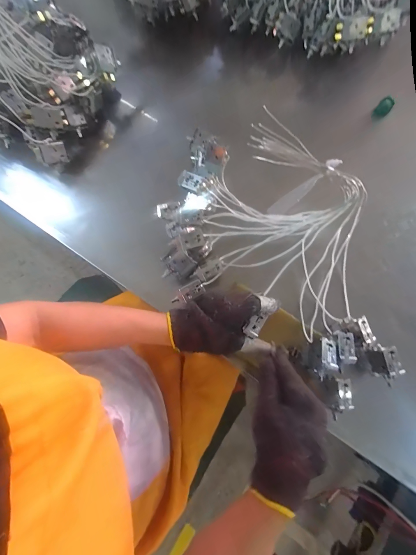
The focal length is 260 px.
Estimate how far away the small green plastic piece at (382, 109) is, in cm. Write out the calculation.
Opposite edges: (391, 97), (374, 119)
Actual size ≈ 5.8 cm
Size in pixels = sqrt((391 - 374)^2 + (119 - 97)^2) = 28 px
Depth = focal length * actual size / size in pixels = 260 * 5.8 / 28 = 53.9 cm
